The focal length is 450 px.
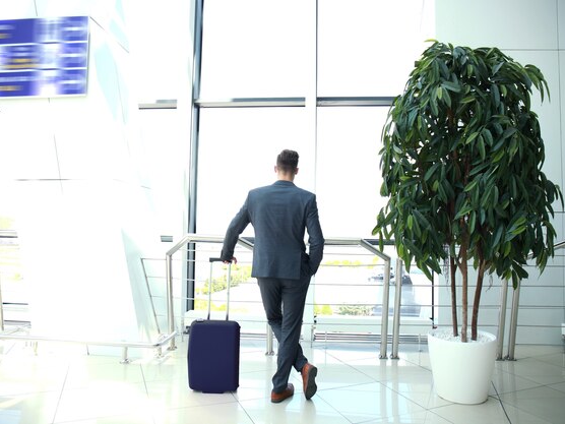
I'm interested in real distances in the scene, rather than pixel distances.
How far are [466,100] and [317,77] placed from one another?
262 centimetres

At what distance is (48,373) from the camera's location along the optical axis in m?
3.20

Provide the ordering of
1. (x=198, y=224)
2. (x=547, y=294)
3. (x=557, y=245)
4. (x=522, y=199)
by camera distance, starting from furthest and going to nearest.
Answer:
(x=198, y=224) > (x=547, y=294) > (x=557, y=245) > (x=522, y=199)

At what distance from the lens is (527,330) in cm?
432

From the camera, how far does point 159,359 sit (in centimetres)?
365

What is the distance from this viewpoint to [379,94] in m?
4.93

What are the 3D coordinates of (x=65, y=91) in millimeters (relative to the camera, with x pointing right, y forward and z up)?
(-1696, 3524, 946)

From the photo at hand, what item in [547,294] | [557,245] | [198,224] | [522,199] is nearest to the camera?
[522,199]

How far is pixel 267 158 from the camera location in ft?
16.7

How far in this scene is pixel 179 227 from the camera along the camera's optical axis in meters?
4.90

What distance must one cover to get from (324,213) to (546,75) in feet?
8.47

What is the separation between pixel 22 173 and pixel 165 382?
6.85 ft

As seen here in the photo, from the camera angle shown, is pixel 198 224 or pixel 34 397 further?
pixel 198 224

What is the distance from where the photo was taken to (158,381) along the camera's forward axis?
305 centimetres

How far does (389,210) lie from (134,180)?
220 cm

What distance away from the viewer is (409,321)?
4471 mm

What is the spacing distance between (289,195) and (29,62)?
248 centimetres

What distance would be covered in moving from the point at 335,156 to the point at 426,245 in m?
2.39

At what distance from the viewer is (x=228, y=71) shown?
514 centimetres

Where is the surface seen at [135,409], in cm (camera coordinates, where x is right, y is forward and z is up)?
(-82, 253, -111)

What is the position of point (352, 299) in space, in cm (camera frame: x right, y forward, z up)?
(74, 475, -92)

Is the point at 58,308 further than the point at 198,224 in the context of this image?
No

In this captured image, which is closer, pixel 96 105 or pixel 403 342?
pixel 96 105
